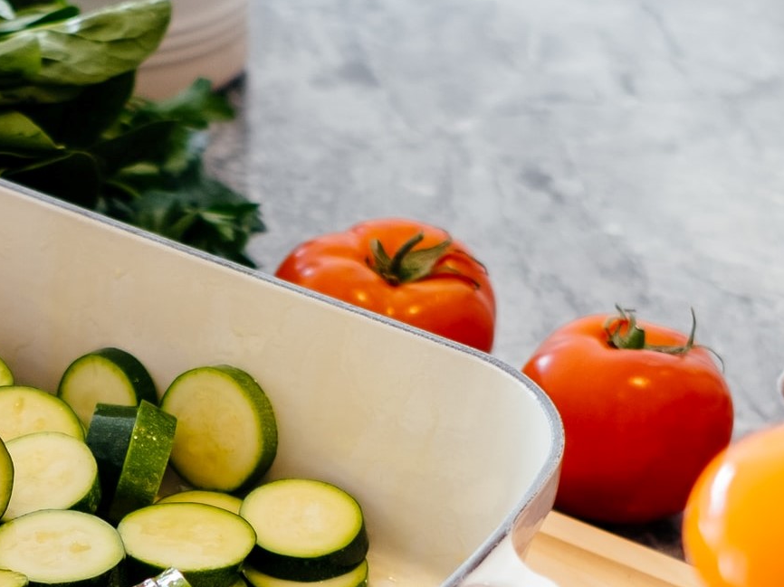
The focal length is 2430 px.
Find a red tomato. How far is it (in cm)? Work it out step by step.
Location: (631, 416)
Edges: (607, 315), (657, 518)
Apparent span = sqrt((657 - 607)^2 + (518 - 315)^2) = 209 px
Actual span: about 7.7 cm
Depth = focal length * actual span / apparent span = 2430 * 7.7 / 209 = 89.5 cm
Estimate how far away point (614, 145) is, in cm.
121.6
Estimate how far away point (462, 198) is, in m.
1.16
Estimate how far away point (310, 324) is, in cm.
81.1
